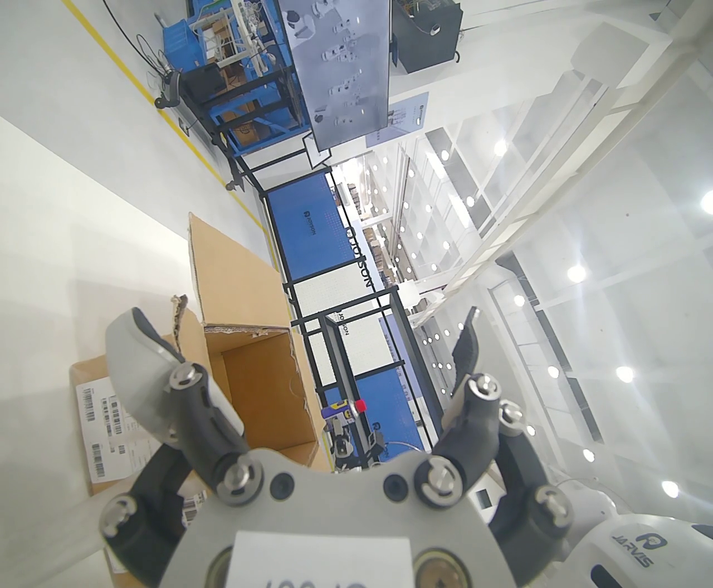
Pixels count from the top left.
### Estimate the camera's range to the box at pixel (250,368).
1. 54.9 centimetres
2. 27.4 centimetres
1. 54.9 centimetres

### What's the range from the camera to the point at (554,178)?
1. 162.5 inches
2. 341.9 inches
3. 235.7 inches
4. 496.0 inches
1. 162.5 inches

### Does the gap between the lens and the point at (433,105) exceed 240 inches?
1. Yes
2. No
2. No

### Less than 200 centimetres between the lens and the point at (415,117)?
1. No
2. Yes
1. No

